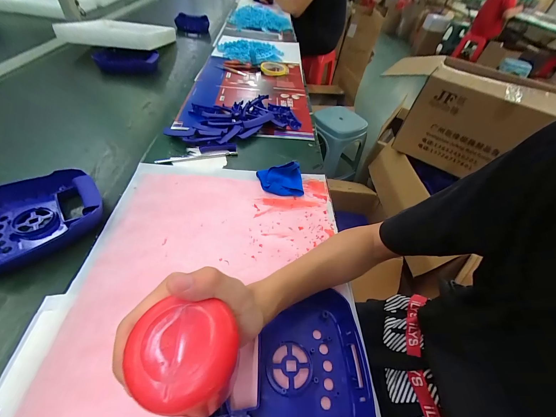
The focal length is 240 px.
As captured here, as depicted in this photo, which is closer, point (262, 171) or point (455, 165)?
point (262, 171)

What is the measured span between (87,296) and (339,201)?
107.8cm

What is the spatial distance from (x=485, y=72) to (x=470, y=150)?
349mm

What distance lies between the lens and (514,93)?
3.029 ft

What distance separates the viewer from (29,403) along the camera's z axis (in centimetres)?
25.1

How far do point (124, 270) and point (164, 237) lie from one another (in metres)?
0.075

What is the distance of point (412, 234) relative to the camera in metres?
0.304

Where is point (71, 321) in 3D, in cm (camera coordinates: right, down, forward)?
(-25.8, 14.1, 30.1)

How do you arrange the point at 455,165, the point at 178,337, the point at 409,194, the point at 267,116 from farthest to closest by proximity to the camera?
the point at 409,194, the point at 455,165, the point at 267,116, the point at 178,337

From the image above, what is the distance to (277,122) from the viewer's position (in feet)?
2.198

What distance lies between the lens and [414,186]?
1153 millimetres

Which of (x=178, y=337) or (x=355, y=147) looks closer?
(x=178, y=337)

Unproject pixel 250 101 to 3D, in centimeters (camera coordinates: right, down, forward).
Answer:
(-8.4, -32.5, 73.4)

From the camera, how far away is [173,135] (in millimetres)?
585

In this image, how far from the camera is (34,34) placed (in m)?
1.069

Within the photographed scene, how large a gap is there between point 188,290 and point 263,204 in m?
0.334

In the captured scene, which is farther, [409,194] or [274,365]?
[409,194]

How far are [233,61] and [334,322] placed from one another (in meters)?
1.006

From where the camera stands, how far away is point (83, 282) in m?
0.335

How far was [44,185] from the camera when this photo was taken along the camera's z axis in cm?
43.4

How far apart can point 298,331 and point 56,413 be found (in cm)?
27.2

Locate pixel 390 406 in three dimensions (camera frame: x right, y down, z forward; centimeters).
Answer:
(16.5, 29.0, 35.3)

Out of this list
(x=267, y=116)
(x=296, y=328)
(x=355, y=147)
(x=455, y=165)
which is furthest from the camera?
(x=355, y=147)
